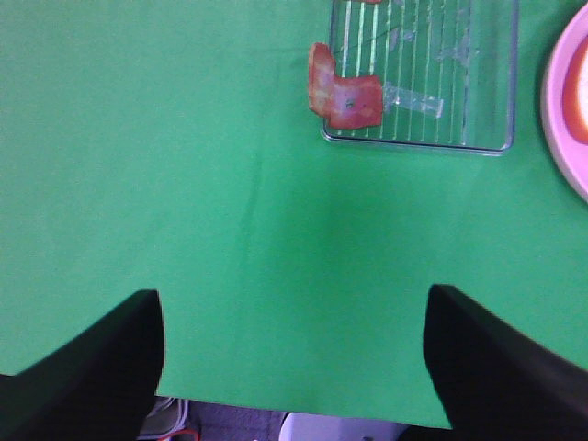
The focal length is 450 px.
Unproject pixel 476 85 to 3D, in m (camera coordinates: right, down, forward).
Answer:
(0.148, -0.092, 0.368)

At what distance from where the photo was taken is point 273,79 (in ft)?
1.214

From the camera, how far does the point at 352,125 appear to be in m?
0.361

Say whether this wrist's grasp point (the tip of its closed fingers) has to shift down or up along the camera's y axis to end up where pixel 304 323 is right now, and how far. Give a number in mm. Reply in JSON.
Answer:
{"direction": "down", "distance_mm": 66}

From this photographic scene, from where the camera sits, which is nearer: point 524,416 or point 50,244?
point 524,416

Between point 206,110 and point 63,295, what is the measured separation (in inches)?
7.27

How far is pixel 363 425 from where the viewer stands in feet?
1.200

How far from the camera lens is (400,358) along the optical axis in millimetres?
358

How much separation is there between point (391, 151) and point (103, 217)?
0.237 metres

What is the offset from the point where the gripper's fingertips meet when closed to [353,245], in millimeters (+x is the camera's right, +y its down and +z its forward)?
(49, 4, 241)

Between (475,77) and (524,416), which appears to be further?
(475,77)

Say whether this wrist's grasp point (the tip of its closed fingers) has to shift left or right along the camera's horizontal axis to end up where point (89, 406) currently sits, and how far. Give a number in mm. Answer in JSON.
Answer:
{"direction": "left", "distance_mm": 35}

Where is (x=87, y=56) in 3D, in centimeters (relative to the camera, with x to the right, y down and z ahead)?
(-16.6, -11.7, 37.1)

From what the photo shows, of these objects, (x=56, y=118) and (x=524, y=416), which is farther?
(x=56, y=118)

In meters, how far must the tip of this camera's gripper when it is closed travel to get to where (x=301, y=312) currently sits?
0.246

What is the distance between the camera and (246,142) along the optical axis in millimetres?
367

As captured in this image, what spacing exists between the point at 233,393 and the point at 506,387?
1.024 ft

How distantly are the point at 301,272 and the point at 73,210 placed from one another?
0.617 feet

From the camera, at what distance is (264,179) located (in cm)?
36.5

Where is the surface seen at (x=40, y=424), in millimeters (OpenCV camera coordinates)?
(-35, 31, 64)

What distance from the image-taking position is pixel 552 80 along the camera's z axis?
0.343m

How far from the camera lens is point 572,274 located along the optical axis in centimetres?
36.0

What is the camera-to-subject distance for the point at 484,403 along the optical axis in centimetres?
9.0

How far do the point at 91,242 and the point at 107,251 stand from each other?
0.59 inches
